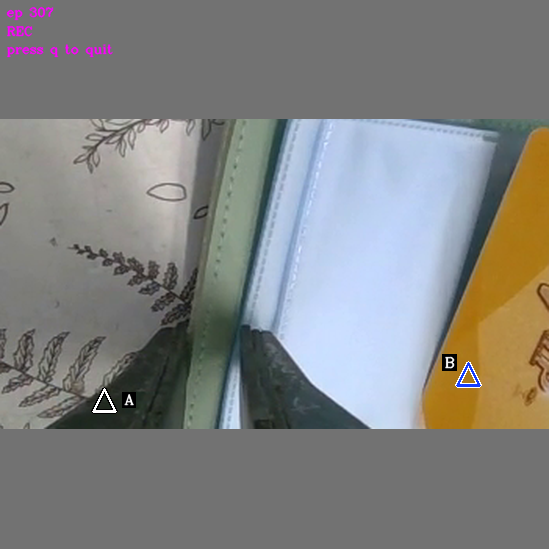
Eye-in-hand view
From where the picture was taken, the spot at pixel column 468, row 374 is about 18.0 cm away.
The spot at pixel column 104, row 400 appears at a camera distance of 9.8 cm.
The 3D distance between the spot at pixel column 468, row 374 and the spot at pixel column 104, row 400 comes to 11.2 cm.
